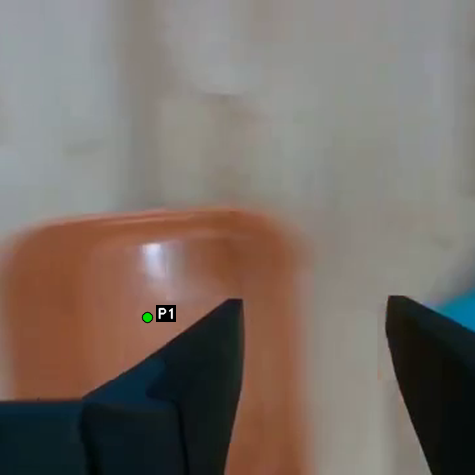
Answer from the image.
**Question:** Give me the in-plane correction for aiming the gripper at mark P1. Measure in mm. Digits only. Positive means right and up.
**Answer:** (-91, -79)

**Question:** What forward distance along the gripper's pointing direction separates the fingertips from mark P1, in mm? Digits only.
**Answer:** 136

